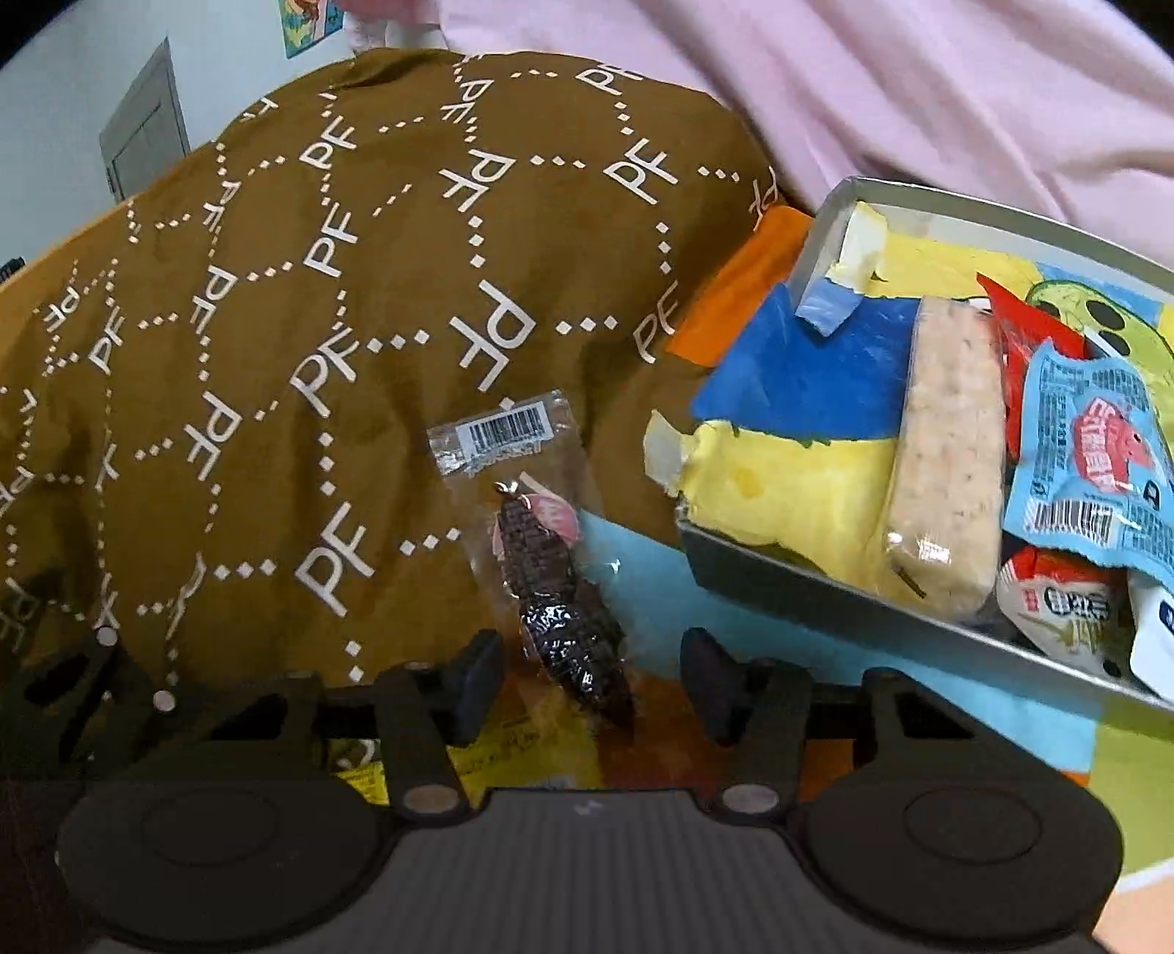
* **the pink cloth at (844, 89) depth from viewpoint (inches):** 8.1
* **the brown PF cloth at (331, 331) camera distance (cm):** 19.2
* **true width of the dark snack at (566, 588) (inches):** 1.0
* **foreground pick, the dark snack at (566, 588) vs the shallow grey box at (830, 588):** shallow grey box
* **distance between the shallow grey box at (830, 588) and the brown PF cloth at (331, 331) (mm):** 198
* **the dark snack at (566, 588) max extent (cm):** 7.9
